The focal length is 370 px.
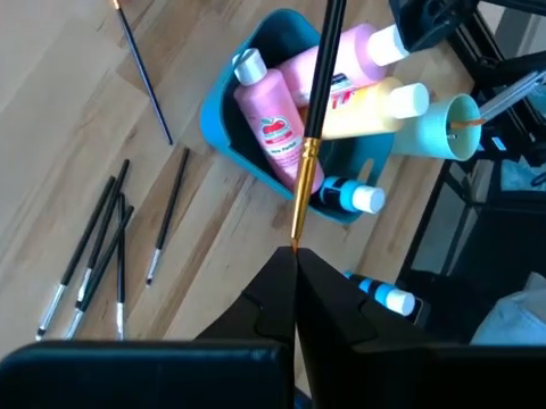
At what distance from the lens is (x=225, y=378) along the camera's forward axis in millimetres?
34

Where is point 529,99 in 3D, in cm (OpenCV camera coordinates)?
(50.9, -20.9, 74.3)

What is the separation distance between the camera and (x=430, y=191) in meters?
0.617

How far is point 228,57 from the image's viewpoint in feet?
1.286

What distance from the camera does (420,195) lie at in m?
0.602

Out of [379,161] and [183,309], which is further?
[379,161]

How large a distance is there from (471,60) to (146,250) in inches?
24.03

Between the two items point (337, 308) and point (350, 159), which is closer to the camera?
point (337, 308)

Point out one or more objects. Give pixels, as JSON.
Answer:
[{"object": "tray", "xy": [224, 108]}]

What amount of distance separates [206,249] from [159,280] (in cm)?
5.8

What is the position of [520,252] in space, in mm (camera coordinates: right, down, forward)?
(1350, 264, 2038)

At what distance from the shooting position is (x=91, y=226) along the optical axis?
32.4 cm

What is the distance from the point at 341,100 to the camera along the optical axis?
0.356 meters

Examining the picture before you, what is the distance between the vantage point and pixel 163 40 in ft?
1.153

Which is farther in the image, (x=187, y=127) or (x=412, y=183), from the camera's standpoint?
(x=412, y=183)

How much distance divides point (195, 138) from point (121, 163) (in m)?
0.079

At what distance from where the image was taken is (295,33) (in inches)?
14.05

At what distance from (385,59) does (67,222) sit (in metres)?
0.303
